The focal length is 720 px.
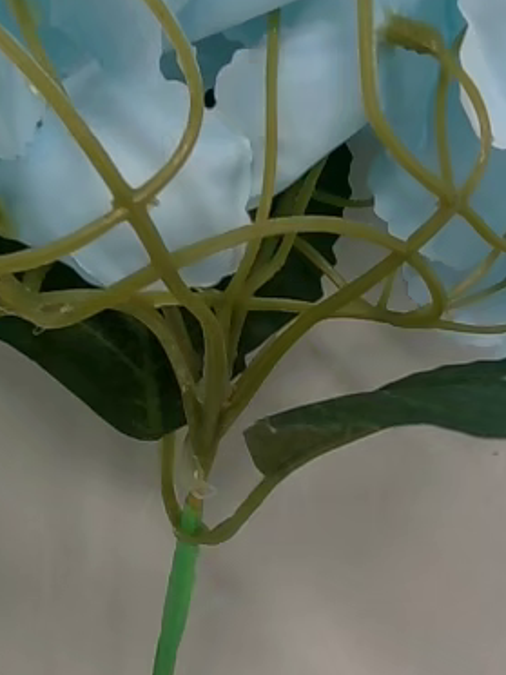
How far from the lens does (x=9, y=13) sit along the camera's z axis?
8.1cm

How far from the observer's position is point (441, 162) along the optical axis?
9.7cm

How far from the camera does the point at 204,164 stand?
0.307ft

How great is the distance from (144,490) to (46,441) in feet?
0.074

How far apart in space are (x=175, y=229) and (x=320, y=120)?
0.024 m

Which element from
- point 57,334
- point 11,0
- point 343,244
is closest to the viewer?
point 11,0

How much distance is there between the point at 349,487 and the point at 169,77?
8.7cm

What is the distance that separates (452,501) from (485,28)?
0.091 metres

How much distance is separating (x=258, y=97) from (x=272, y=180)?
0.036 feet

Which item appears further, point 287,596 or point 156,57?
point 287,596

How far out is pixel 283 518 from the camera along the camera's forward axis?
0.479 ft

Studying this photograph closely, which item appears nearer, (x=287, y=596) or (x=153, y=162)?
(x=153, y=162)

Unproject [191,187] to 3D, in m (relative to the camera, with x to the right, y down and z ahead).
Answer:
(-0.008, -0.019, 0.093)

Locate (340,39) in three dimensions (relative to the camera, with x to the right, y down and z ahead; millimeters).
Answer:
(11, -37, 94)

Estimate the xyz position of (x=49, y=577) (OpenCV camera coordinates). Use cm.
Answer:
(-4.3, 5.1, 14.6)

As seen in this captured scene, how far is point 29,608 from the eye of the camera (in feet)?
0.479

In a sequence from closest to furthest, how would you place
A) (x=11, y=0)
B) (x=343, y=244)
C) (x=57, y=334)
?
(x=11, y=0), (x=57, y=334), (x=343, y=244)

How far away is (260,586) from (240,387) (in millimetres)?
61

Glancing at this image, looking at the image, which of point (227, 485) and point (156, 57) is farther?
point (227, 485)

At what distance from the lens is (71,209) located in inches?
3.39

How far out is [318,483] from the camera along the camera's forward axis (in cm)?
14.6

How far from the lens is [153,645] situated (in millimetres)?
147

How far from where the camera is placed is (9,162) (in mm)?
85
